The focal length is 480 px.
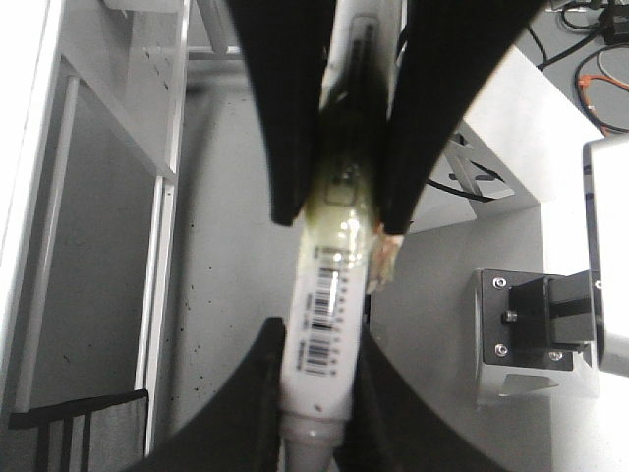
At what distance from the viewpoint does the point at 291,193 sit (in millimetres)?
91

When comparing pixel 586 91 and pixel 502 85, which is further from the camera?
pixel 586 91

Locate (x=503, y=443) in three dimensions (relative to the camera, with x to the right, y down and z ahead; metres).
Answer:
(0.184, 0.222, 0.477)

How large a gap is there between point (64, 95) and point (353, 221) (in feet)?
1.418

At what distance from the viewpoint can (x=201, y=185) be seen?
47.93 inches

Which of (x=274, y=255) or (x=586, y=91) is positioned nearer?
(x=274, y=255)

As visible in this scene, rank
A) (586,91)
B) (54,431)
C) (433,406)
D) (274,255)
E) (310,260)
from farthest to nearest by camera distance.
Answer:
(586,91) → (274,255) → (433,406) → (54,431) → (310,260)

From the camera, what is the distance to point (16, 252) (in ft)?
0.930

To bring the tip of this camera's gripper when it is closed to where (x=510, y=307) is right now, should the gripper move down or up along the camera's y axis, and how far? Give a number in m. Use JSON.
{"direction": "down", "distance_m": 0.033}

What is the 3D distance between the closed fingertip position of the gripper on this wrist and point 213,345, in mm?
1028

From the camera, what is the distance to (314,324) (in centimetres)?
9.0

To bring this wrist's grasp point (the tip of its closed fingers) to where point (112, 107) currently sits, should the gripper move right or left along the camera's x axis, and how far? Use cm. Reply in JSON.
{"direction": "left", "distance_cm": 21.6}

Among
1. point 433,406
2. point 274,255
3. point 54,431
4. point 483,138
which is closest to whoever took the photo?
point 54,431

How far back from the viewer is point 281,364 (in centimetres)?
9.2

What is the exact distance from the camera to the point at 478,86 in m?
0.074

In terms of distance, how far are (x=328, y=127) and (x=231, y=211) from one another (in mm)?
1117

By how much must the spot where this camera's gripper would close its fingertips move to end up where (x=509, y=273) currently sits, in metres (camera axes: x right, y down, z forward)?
(0.144, 0.009, 0.244)

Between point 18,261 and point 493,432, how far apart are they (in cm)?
45.2

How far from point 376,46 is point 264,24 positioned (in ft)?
0.121

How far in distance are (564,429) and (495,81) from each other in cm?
32.0

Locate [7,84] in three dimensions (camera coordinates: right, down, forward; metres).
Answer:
(-0.193, -0.083, 0.306)

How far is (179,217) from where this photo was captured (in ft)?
3.903

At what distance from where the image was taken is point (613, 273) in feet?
0.428

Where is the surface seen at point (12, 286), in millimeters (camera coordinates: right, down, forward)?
(-172, 40, 278)

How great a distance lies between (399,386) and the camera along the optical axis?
8.4 centimetres

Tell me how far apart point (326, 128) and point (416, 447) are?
0.059m

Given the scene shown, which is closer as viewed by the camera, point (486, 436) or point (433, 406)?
point (486, 436)
